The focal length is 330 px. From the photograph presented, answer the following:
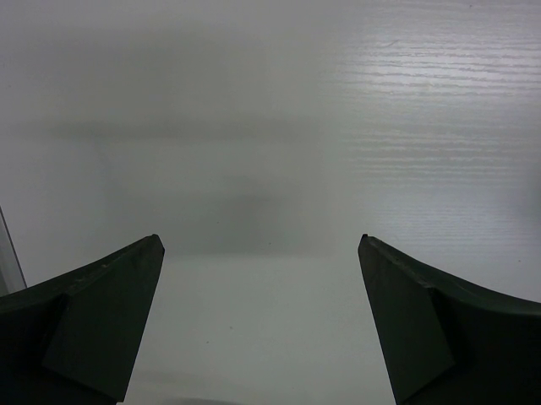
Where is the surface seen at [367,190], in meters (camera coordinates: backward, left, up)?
(-0.222, -0.063, 0.009)

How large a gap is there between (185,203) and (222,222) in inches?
1.15

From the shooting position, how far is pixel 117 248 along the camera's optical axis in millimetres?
250

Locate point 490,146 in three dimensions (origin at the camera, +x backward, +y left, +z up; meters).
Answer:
(-0.207, -0.137, 0.036)

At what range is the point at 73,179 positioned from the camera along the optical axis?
23.1 centimetres

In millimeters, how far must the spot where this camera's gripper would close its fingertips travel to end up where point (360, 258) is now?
47

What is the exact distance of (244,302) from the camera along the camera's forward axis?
261 mm

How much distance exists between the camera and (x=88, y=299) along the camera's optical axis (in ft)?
0.303

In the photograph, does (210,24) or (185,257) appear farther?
(185,257)

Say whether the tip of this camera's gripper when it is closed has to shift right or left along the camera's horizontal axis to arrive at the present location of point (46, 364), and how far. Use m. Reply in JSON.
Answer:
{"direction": "left", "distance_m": 0.046}

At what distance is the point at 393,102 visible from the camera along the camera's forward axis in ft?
0.658

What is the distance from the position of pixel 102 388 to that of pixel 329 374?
22.9 cm

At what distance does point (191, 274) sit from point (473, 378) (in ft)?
0.705

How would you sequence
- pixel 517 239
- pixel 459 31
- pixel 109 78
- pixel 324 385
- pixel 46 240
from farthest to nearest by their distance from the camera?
pixel 324 385, pixel 46 240, pixel 517 239, pixel 109 78, pixel 459 31

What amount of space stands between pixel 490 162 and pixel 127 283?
0.220m

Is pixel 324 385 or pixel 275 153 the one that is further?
pixel 324 385

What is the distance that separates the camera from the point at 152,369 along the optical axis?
29.4 cm

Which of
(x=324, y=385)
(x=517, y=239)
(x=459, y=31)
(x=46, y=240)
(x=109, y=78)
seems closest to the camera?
(x=459, y=31)

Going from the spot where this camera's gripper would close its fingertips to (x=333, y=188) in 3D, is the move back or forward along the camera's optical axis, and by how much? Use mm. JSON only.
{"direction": "forward", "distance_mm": 74}

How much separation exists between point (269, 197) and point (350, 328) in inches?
5.05

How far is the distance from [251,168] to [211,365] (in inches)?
7.21

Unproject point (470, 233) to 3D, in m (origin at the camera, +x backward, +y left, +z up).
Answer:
(-0.229, -0.137, -0.021)

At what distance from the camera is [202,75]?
0.202 meters

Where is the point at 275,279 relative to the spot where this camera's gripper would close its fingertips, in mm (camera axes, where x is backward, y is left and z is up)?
(-103, -8, -40)

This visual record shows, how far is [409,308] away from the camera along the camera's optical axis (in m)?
0.097

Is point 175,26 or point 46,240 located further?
point 46,240

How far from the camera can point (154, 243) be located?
0.143 metres
